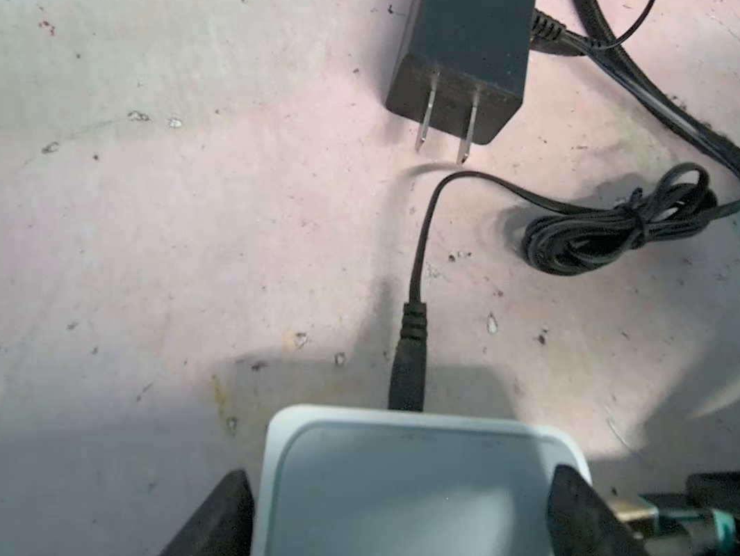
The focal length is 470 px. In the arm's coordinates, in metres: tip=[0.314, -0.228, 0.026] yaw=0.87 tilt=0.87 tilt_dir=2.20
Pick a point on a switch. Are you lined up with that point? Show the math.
Switch: at (413, 506)
Where the gripper would land if lowered vertically: (392, 490)
Error right in the image ~ 0.003 m
Error up in the image ~ -0.002 m
Image right, in the arm's axes = (cos(yaw), sin(yaw)) = (cos(0.87), sin(0.87)) = (0.645, 0.764)
Image up, in the arm's axes = (-sin(yaw), cos(yaw)) = (-0.764, 0.645)
Move = error right * image right + error up * image up = 0.003 * (0.645, 0.764) + (-0.002) * (-0.764, 0.645) = (0.003, 0.001) m
New position = tip + move = (0.314, -0.228) + (0.003, 0.001) = (0.317, -0.227) m
Length of the move = sqrt(0.003**2 + 0.001**2) = 0.003 m
Lined up (within 0.02 m)? 0.003 < 0.02, so yes
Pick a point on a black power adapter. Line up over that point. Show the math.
Black power adapter: at (463, 36)
Where the gripper would land if lowered vertically: (392, 490)
Error right in the image ~ 0.018 m
Error up in the image ~ 0.103 m
Image right, in the arm's axes = (cos(yaw), sin(yaw)) = (cos(0.87), sin(0.87)) = (0.645, 0.764)
Image up, in the arm's axes = (-sin(yaw), cos(yaw)) = (-0.764, 0.645)
Move = error right * image right + error up * image up = 0.018 * (0.645, 0.764) + 0.103 * (-0.764, 0.645) = (-0.067, 0.080) m
New position = tip + move = (0.314, -0.228) + (-0.067, 0.080) = (0.247, -0.148) m
Length of the move = sqrt((-0.067)**2 + 0.080**2) = 0.104 m
Already lined up (within 0.02 m)? 0.104 >= 0.02, so no
